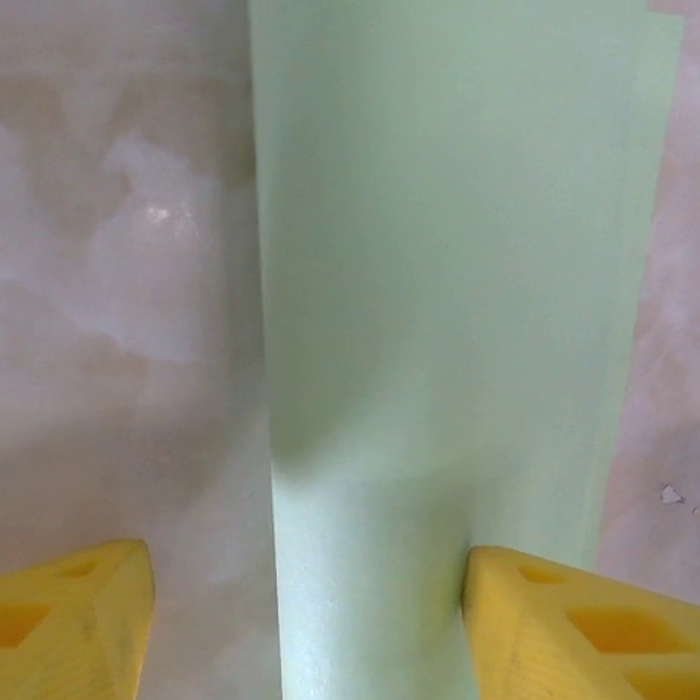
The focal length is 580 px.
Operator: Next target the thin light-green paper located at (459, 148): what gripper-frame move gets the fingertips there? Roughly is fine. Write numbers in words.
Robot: right: three centimetres; up: six centimetres; forward: four centimetres
